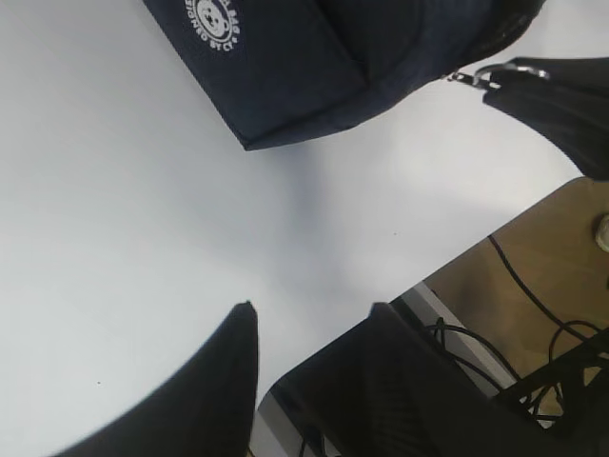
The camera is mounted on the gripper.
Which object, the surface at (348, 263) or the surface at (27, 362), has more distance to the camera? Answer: The surface at (348, 263)
